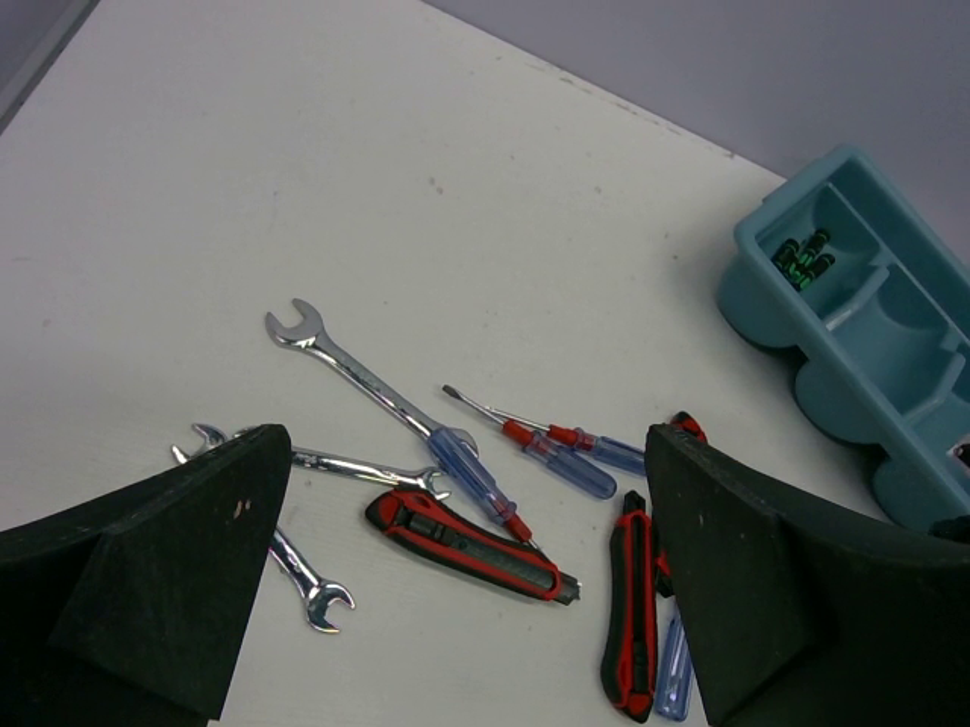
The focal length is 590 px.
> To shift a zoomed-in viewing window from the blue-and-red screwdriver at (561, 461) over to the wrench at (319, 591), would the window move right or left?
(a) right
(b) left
(b) left
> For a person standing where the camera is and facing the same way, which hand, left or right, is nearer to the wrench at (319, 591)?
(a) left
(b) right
(a) left
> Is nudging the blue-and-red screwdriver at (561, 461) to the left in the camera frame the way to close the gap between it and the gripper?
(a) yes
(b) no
(a) yes
